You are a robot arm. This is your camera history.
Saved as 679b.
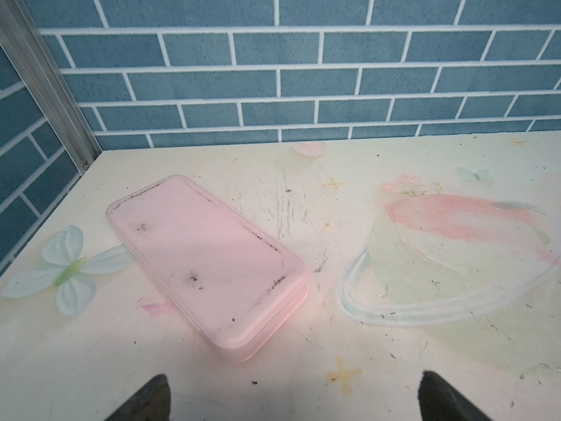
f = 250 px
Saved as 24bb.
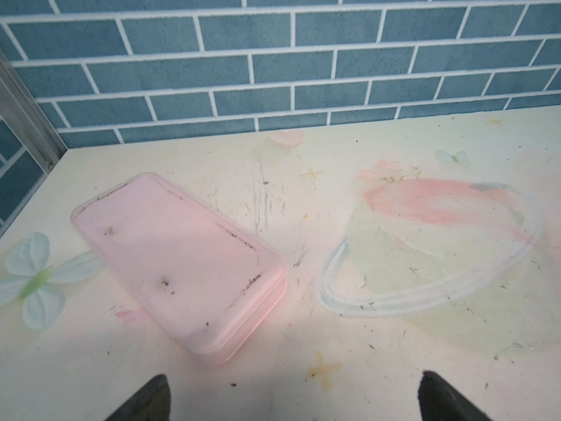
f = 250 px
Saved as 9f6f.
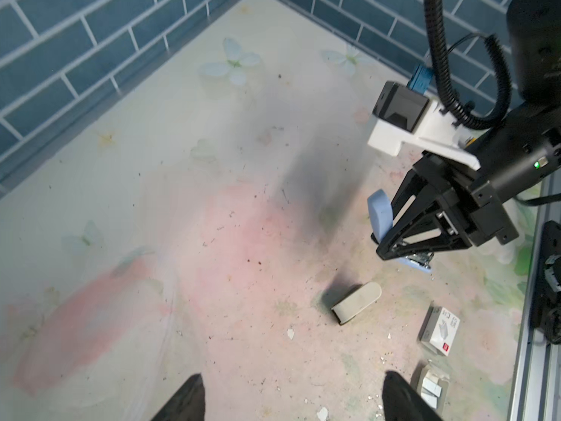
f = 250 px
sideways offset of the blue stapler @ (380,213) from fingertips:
8.4 cm right
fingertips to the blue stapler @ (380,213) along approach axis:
15.5 cm
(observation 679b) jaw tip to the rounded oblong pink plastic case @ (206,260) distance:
13.5 cm
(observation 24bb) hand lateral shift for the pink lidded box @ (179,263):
8.5 cm left
